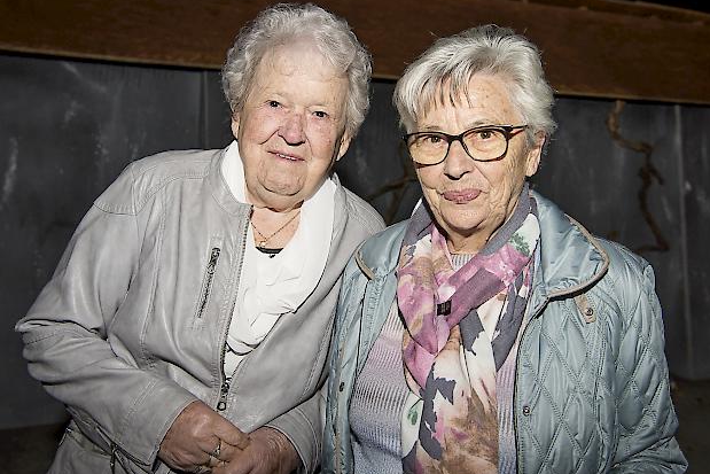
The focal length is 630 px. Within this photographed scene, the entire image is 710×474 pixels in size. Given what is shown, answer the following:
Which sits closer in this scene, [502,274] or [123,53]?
[502,274]

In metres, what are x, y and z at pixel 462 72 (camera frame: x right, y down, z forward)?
(0.24, -0.36, 1.41)

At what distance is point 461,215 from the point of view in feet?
4.72

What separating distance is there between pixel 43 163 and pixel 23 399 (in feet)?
3.54

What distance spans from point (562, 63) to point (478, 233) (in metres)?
2.43

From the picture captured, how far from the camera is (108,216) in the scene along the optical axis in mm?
1467

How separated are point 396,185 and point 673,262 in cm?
205

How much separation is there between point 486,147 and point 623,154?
297 centimetres

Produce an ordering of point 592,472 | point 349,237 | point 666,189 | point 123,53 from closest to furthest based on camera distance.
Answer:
point 592,472
point 349,237
point 123,53
point 666,189

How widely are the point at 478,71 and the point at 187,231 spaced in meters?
0.76

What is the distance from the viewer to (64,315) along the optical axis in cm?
143

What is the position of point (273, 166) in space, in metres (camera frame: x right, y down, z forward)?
(-0.19, -0.17, 1.52)

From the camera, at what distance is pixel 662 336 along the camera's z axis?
53.0 inches

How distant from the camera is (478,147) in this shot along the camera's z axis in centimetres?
142

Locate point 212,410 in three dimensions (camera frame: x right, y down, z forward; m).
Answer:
(-0.32, 0.39, 1.41)

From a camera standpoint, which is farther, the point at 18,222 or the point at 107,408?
the point at 18,222

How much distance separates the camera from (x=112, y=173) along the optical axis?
9.68 feet

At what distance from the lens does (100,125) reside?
2924 millimetres

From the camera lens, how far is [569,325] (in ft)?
4.30

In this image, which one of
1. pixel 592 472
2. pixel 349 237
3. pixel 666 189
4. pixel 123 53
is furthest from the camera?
pixel 666 189

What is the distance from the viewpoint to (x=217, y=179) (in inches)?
60.6

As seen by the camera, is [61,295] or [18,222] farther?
[18,222]

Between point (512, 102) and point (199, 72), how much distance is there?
2.04 metres
